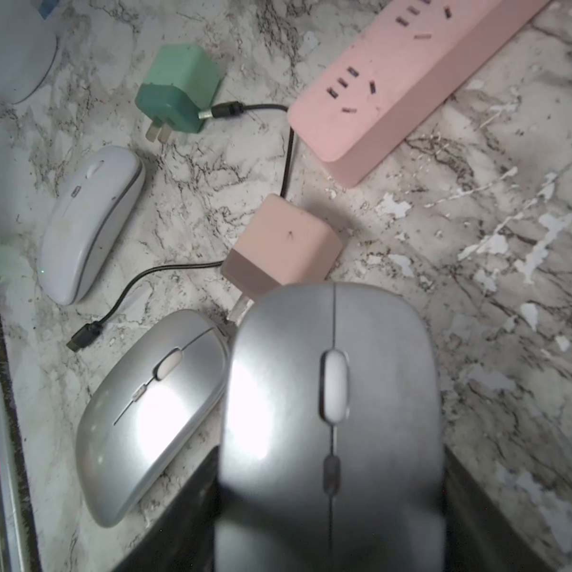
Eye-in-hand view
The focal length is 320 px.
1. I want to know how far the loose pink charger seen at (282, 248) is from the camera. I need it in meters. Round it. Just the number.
0.14
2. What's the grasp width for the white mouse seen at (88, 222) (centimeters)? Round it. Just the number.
5
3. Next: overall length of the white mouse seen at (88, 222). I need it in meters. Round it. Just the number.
0.11
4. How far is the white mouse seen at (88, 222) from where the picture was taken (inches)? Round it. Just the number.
8
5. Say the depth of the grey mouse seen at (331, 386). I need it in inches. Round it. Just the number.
3
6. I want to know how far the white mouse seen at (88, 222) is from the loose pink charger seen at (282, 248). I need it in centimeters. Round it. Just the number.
15
